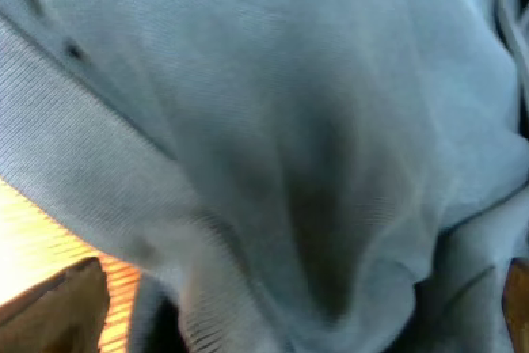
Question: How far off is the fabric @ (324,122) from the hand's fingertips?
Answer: 2.2in

